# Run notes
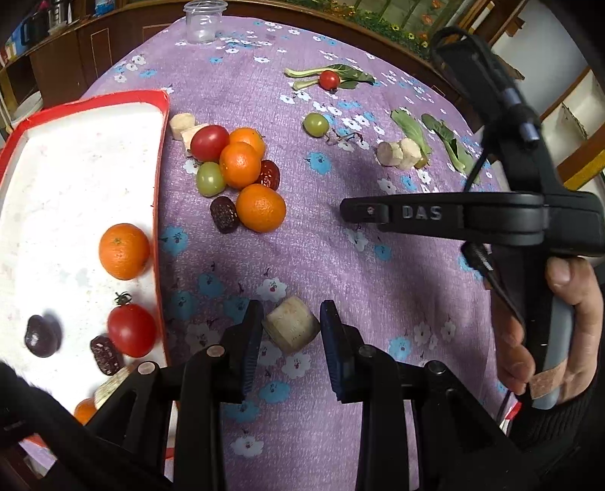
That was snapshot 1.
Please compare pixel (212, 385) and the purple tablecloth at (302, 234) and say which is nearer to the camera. pixel (212, 385)
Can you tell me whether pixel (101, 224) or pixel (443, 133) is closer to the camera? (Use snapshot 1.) pixel (101, 224)
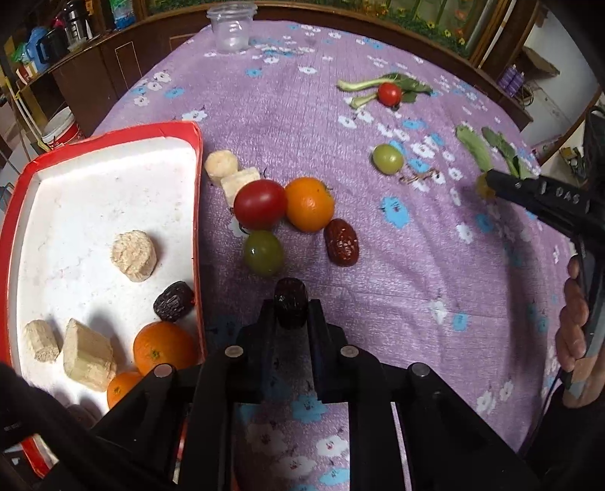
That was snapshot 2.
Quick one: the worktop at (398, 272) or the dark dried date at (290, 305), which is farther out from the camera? the worktop
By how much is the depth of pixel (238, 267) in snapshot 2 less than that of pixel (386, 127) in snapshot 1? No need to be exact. 16 centimeters
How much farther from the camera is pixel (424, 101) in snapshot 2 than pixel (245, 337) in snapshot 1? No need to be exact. 20 centimeters
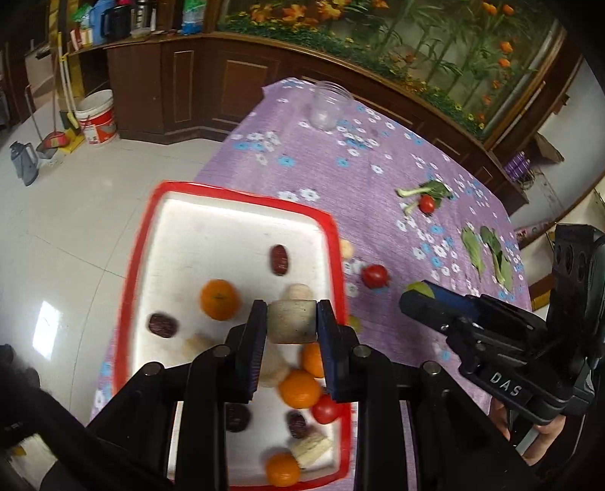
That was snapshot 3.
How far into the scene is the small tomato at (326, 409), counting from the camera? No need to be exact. 17 centimeters
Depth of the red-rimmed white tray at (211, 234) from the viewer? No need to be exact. 24 centimeters
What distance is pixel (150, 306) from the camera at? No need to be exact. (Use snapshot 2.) 12 centimeters
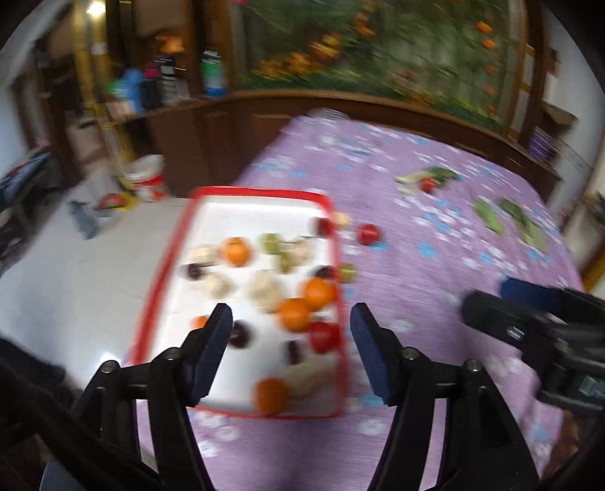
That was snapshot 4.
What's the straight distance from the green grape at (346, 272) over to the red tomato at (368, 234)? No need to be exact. 7 centimeters
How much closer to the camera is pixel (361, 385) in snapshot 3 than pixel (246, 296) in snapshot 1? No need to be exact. 9 centimeters
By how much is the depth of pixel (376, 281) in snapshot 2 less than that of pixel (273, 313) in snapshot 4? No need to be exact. 9 centimeters
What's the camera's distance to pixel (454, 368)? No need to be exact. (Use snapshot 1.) 19 centimeters
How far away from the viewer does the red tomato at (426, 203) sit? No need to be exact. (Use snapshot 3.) 39 centimeters
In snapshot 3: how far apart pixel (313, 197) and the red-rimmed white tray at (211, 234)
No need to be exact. 16 centimeters
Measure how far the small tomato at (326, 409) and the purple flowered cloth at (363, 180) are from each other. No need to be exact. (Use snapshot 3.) 34 centimeters
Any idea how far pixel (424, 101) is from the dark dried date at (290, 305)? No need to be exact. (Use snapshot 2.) 37 centimeters
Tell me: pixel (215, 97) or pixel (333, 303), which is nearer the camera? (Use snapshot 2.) pixel (333, 303)
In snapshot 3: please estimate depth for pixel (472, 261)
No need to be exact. 39 centimeters
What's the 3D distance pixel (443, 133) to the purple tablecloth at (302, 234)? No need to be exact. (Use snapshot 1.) 43 centimeters
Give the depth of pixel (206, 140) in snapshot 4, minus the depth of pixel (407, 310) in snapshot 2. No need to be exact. 116 centimeters
